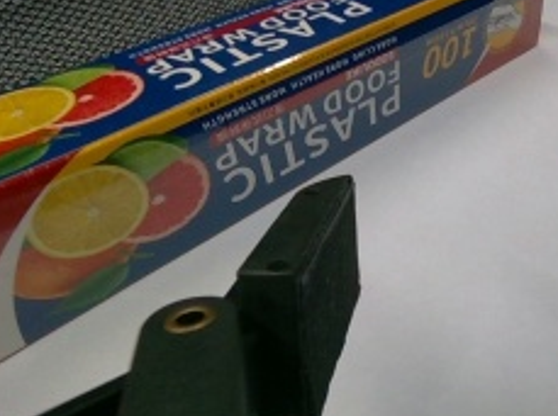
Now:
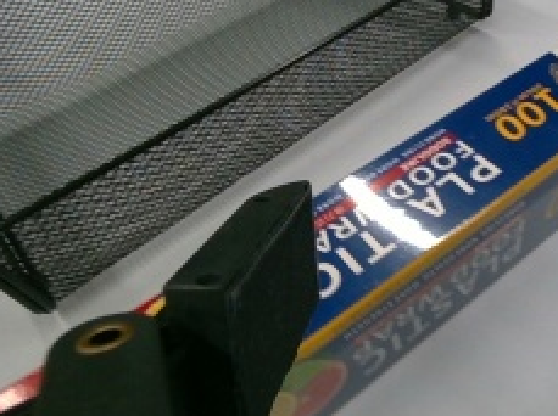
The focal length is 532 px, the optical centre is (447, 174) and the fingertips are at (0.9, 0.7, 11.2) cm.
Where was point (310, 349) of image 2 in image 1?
[162, 127]
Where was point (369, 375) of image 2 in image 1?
[236, 206]
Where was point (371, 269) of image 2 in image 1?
[234, 69]
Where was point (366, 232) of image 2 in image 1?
[233, 48]
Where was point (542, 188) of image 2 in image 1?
[414, 29]
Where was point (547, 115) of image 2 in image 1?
out of view
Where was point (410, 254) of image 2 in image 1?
[275, 58]
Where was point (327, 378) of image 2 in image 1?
[185, 178]
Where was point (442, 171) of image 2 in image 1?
[315, 11]
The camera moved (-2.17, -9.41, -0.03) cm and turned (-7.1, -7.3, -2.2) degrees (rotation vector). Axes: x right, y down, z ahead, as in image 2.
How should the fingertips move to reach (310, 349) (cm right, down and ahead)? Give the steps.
Match in image 1: (162, 127)
Lens distortion: small
Corrected for the turn = (162, 127) rotated by (7.1, 7.3, 2.2) degrees = (243, 55)
Disparity in y = 55 - 349 = -294 px
Pixels from centre = 55 - 174 = -119 px
Depth = (focal length * move down - pixels from centre * move ahead) / disparity = (532 * (-9.41) - (-119) * (-0.03)) / (-294) = (-5006.12 - 3.57) / (-294) = -5009.69 / (-294) = 17.0 cm
Right of the camera = (x - centre x) * depth / focal length = (310 - 447) * 17.0 / 532 = -4.4 cm
Down from the camera = (y - centre y) * depth / focal length = (349 - 174) * 17.0 / 532 = 5.6 cm
From the fingertips = (right, down, depth) - fingertips = (-4.4, 5.6, 17.0) - (0.9, 0.7, 11.2) = (-5.3, 4.9, 5.8) cm
Would closing now pinch that exact spot? no
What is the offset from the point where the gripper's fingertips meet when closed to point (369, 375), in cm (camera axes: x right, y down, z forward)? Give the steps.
Match in image 1: (236, 206)
Lens distortion: small
Corrected for the turn = (236, 206) rotated by (7.1, 7.3, 2.2) degrees = (311, 133)
Disparity in y = 133 - 375 = -242 px
Pixels from centre = 133 - 174 = -41 px
Depth = (focal length * move down - pixels from centre * move ahead) / disparity = (532 * (-9.41) - (-41) * (-0.03)) / (-242) = (-5006.12 - 1.23) / (-242) = -5007.35 / (-242) = 20.7 cm
Right of the camera = (x - centre x) * depth / focal length = (369 - 447) * 20.7 / 532 = -3.0 cm
Down from the camera = (y - centre y) * depth / focal length = (375 - 174) * 20.7 / 532 = 7.8 cm
From the fingertips = (right, down, depth) - fingertips = (-3.0, 7.8, 20.7) - (0.9, 0.7, 11.2) = (-3.9, 7.1, 9.5) cm
Would closing now pinch that exact spot? no
